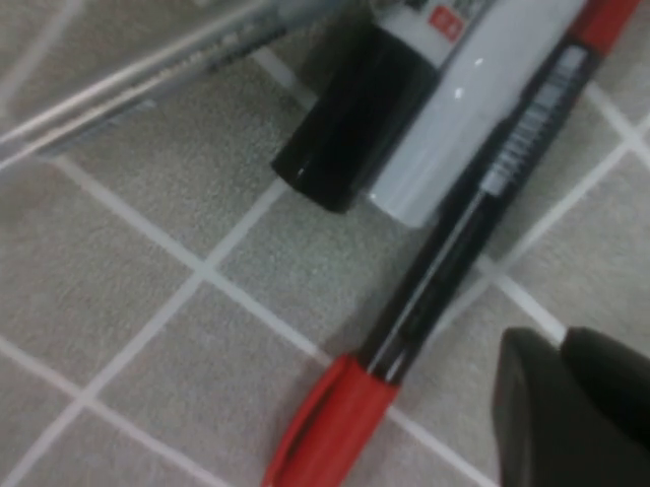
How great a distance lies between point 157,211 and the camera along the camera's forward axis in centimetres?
11.8

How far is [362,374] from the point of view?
13.1 cm

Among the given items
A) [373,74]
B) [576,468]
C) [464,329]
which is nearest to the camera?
[576,468]

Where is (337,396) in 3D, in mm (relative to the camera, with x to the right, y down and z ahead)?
(5, 32, 134)

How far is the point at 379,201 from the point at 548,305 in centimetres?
4.9

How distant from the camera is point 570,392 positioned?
0.280ft

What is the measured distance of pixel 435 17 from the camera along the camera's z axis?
0.106m

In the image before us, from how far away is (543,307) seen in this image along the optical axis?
13.7 cm

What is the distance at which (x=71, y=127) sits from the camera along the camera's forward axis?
0.363ft

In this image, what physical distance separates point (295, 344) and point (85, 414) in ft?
0.152

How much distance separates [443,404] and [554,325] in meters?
0.031

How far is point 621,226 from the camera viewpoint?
0.133 meters

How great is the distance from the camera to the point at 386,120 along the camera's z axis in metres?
0.111

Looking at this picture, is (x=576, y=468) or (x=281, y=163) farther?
(x=281, y=163)

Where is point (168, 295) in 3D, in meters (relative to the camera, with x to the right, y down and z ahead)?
(-0.030, 0.009, 0.124)

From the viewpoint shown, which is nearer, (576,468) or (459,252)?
(576,468)

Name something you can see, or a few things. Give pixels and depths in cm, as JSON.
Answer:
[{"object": "black-capped white marker", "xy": [405, 112], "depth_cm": 11.1}]

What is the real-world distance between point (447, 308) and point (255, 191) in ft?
0.165
